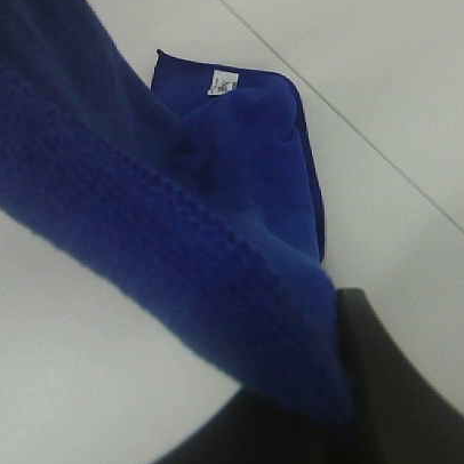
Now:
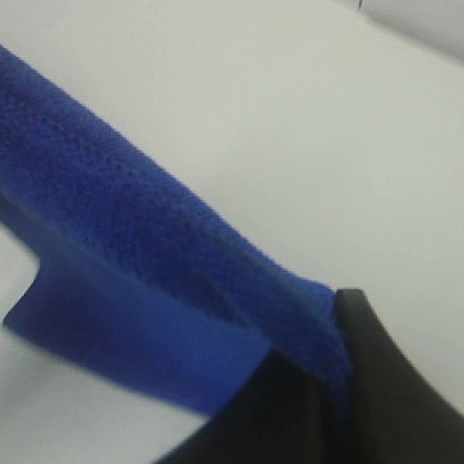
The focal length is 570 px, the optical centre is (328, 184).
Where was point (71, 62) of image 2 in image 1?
out of view
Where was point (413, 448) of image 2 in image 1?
on the gripper
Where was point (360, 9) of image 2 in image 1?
out of view
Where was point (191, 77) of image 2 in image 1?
out of view
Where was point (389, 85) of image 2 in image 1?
out of view
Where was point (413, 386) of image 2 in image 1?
on the gripper
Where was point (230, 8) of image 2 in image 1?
out of view
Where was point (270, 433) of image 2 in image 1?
on the gripper
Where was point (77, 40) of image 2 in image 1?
out of view
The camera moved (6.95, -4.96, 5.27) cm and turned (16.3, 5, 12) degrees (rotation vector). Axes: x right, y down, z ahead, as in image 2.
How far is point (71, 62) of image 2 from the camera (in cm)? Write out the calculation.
In image 1: out of view, so can't triangulate
Depth by eye ≈ 64.2 cm
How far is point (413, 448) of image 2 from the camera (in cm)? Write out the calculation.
In image 1: it moves with the camera, so can't triangulate
Depth by eye ≈ 6.6 cm
